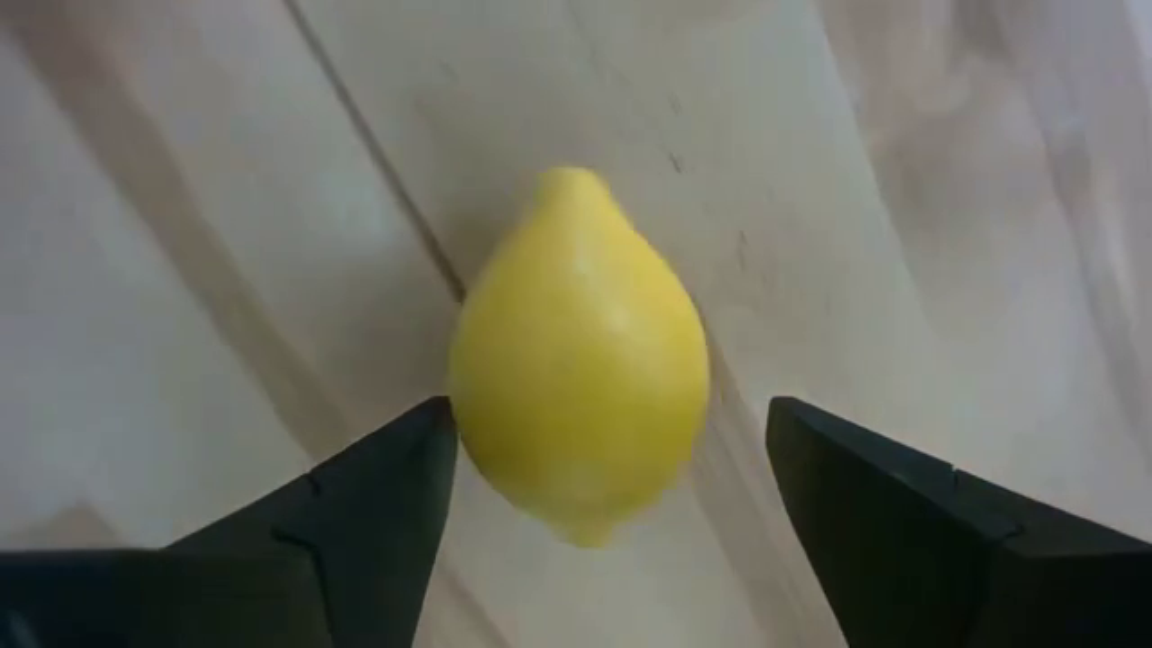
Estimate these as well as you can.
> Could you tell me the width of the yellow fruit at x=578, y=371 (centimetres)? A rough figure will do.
The yellow fruit at x=578, y=371: about 4 cm.
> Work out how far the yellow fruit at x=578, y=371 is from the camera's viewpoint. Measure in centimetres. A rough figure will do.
Estimated at 9 cm.
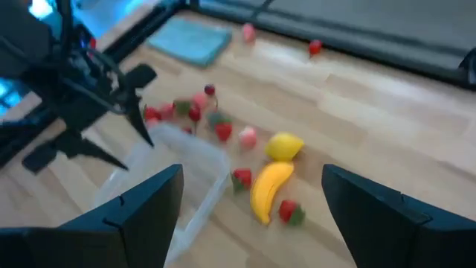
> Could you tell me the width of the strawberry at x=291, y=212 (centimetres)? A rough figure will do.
The strawberry at x=291, y=212: about 4 cm.
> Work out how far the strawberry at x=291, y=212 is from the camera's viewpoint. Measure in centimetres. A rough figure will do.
Estimated at 33 cm.
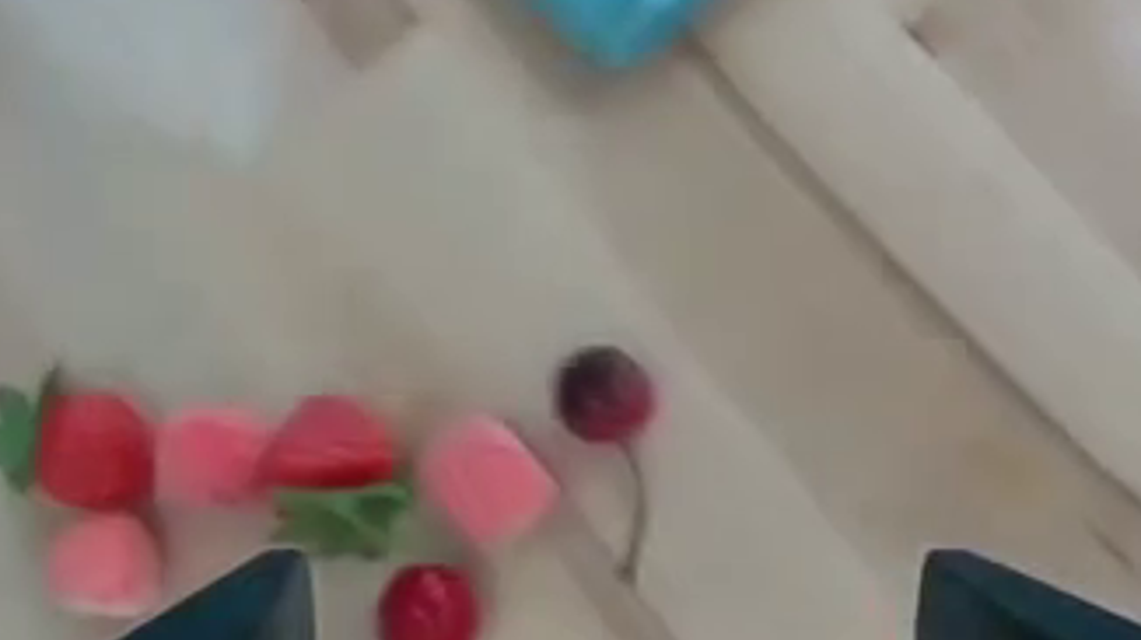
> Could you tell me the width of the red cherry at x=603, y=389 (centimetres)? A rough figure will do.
The red cherry at x=603, y=389: about 2 cm.
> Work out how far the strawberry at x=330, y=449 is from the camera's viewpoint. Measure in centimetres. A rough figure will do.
Estimated at 27 cm.
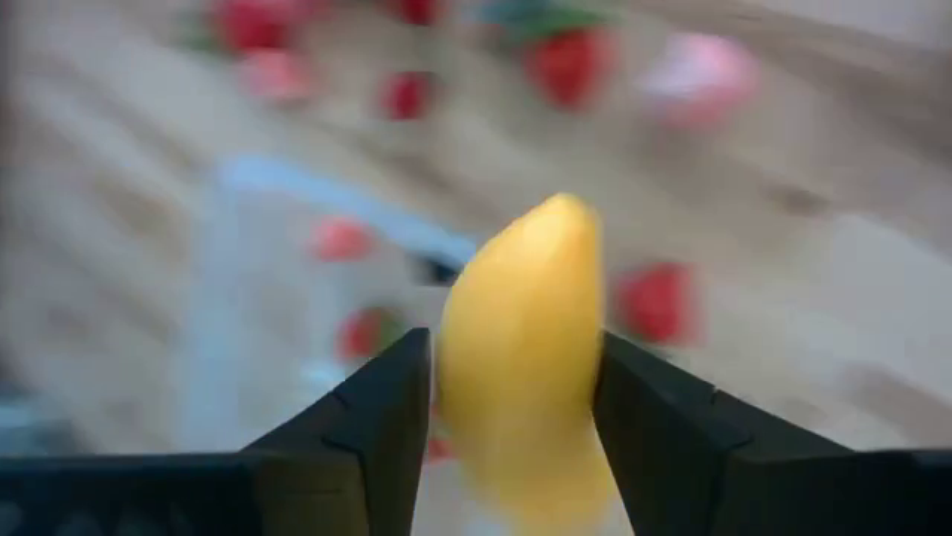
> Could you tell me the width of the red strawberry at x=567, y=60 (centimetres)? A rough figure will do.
The red strawberry at x=567, y=60: about 3 cm.
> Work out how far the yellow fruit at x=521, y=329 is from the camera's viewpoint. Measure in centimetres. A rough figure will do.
Estimated at 9 cm.
